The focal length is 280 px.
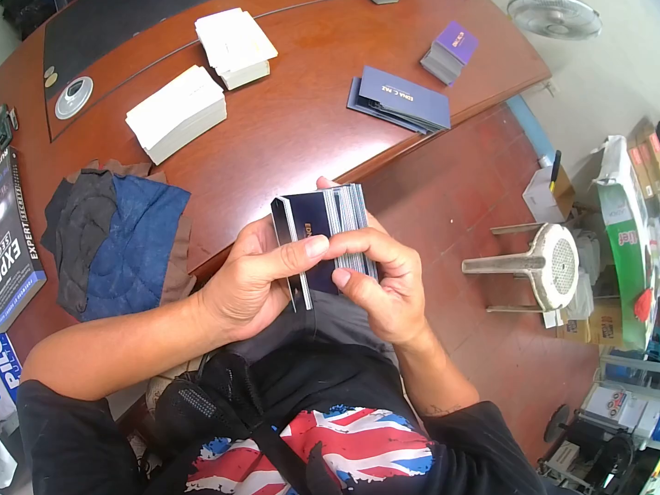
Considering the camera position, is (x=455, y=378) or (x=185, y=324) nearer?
(x=185, y=324)

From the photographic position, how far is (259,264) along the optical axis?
189mm

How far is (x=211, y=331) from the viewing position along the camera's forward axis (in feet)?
0.685

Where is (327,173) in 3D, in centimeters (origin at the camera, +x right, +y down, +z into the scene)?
(-0.2, -7.6, 28.3)

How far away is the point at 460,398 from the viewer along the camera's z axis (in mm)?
297

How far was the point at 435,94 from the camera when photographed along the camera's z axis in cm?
29.9

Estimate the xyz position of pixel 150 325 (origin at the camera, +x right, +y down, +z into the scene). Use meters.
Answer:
(-0.146, 0.064, 0.190)

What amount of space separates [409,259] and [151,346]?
0.741 ft

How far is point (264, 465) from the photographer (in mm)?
183

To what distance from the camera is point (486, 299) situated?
1.208m

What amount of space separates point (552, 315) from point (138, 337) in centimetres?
185.5

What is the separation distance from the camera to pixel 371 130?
29.7 cm

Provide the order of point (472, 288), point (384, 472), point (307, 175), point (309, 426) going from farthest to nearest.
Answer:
point (472, 288), point (307, 175), point (309, 426), point (384, 472)

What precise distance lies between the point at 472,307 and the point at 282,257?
1254 millimetres

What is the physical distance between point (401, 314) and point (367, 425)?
0.130m

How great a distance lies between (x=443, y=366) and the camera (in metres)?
0.282

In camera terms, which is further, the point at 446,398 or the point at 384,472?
the point at 446,398

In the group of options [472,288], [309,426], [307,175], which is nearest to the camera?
[309,426]

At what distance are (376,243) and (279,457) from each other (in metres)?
0.204

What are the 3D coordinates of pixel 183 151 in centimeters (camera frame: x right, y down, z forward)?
(-14.9, -9.9, 24.9)

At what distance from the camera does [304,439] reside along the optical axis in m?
0.219

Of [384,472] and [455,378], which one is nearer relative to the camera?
[384,472]

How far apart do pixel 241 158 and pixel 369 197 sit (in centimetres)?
90.8
